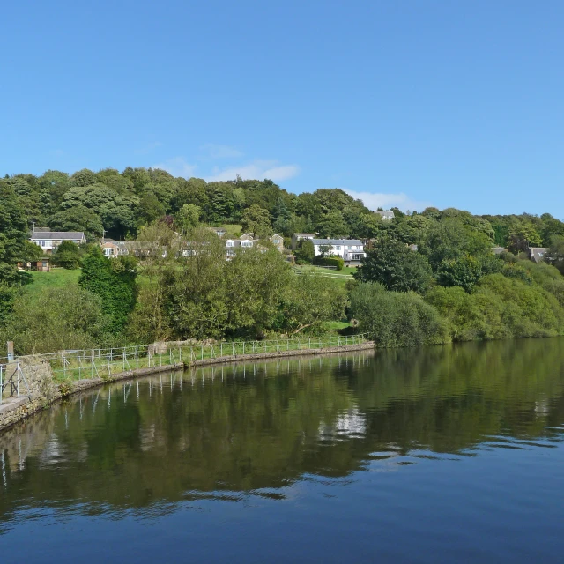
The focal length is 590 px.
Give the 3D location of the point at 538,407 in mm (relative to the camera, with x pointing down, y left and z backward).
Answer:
(5469, -11150, -25719)

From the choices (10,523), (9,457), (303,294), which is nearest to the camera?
(10,523)

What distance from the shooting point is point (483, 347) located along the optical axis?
58.8 meters

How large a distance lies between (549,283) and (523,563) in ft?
249

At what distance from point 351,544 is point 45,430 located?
13.9 metres

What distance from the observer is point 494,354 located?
51.2m

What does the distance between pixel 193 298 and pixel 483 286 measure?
40.7 m

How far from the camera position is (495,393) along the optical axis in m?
29.8

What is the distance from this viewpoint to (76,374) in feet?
106

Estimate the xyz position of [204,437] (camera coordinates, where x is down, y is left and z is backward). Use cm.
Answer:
(536, 266, -2034)

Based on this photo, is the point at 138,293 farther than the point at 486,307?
No

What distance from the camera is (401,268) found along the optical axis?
2857 inches

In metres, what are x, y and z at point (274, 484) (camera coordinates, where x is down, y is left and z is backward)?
(5.26, 0.19, -15.35)

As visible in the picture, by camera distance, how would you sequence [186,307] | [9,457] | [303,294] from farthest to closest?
[303,294]
[186,307]
[9,457]

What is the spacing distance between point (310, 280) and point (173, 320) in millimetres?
17085

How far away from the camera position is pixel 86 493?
48.2 feet

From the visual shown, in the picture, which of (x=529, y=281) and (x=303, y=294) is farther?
(x=529, y=281)

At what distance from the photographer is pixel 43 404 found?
2555cm

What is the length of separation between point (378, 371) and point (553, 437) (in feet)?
67.2

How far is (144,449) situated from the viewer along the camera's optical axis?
61.5 ft

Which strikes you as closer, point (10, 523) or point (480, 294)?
point (10, 523)

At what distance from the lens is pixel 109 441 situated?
19875 millimetres

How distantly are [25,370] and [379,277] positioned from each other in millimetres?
54976
